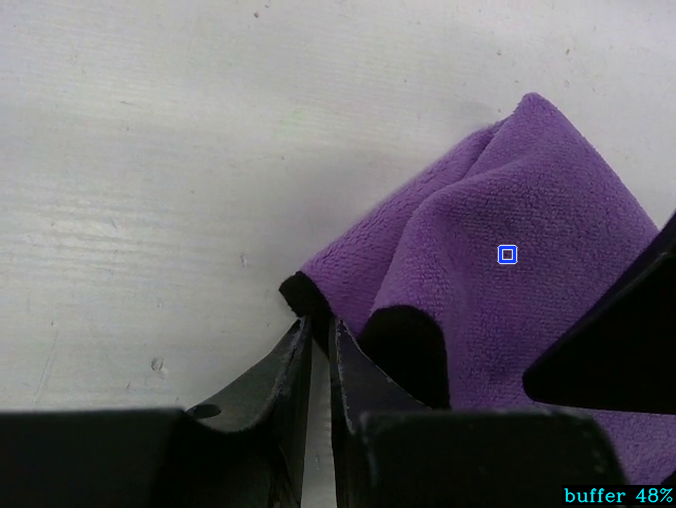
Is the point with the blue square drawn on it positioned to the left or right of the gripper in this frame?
right
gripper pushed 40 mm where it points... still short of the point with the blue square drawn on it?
no
